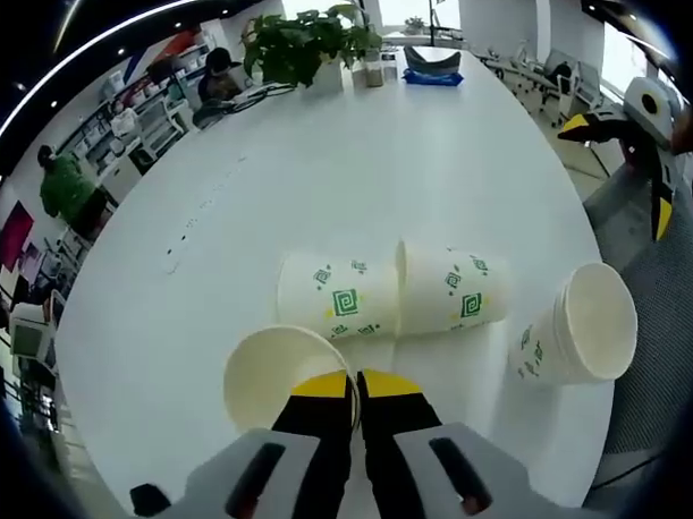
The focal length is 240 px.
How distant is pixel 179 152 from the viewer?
608 mm

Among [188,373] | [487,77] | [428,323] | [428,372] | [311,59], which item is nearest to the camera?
[428,323]

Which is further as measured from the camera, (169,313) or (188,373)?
(169,313)

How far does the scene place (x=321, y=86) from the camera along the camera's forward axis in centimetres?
55.8

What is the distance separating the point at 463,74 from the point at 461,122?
52.3cm

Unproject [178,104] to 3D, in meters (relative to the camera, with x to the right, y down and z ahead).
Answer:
(-2.063, -1.875, 1.917)

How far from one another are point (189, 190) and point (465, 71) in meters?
1.009

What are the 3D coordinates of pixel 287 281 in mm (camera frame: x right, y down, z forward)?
(-39, 15, 155)

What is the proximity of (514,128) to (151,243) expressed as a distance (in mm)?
753

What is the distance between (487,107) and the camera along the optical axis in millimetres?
414

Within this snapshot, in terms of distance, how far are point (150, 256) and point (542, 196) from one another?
2.072 ft

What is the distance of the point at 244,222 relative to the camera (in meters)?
0.307

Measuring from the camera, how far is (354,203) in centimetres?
28.6

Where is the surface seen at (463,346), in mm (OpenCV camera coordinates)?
(96, 72, 173)

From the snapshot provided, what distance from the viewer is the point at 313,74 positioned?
0.510 meters

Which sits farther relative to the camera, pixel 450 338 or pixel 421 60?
pixel 421 60

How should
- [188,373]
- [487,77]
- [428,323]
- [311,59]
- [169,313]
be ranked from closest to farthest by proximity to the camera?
[428,323], [188,373], [169,313], [311,59], [487,77]

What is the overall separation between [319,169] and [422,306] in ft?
0.899

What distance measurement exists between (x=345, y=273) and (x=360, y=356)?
3.09 inches

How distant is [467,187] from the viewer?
0.271 metres

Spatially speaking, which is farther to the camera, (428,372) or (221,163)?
(221,163)

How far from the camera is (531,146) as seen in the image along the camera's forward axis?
0.308 m

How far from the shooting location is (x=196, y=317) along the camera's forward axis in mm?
234
